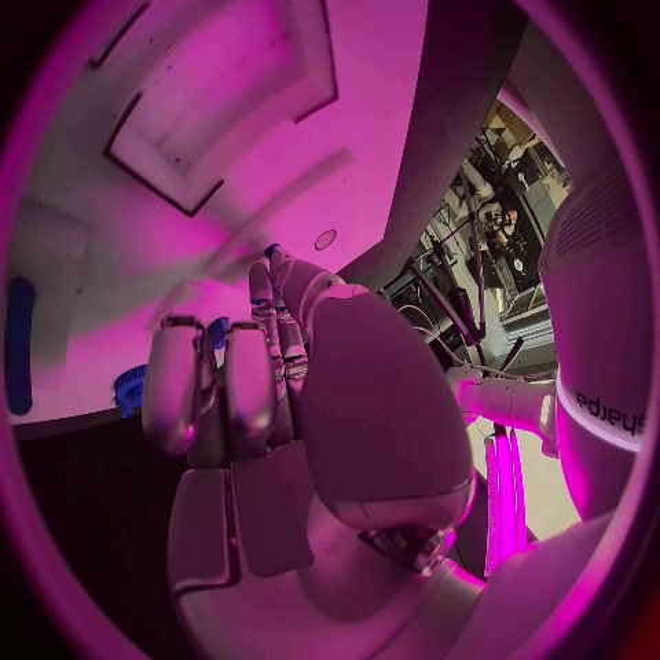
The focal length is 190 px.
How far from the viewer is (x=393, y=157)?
11.7cm

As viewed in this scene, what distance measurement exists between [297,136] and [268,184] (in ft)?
0.09

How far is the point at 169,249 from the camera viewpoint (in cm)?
7.6

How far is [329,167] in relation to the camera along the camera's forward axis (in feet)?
0.32

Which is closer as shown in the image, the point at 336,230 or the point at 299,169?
the point at 299,169

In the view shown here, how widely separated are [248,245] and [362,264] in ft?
0.73

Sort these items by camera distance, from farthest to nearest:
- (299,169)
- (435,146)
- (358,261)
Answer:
(358,261) → (435,146) → (299,169)

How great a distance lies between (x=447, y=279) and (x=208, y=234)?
84.9 centimetres

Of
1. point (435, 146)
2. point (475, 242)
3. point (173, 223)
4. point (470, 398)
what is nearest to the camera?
point (173, 223)

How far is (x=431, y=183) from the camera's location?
18.5cm

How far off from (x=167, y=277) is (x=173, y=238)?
2.5cm

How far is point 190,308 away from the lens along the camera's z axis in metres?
0.12

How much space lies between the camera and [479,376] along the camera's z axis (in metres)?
0.37

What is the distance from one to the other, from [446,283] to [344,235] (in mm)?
731

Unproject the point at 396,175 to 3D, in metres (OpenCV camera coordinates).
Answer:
(0.065, -0.113, 0.139)

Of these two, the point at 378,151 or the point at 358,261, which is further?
the point at 358,261

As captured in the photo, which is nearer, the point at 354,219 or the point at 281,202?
the point at 281,202

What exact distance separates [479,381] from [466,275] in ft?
8.81

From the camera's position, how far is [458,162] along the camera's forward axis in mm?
166

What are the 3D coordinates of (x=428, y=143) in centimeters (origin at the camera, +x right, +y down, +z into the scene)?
(9.4, -13.5, 11.9)

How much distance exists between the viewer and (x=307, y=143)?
0.250 ft

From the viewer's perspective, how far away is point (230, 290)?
5.40 inches

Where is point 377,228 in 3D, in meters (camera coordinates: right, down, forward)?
(0.065, -0.101, 0.213)
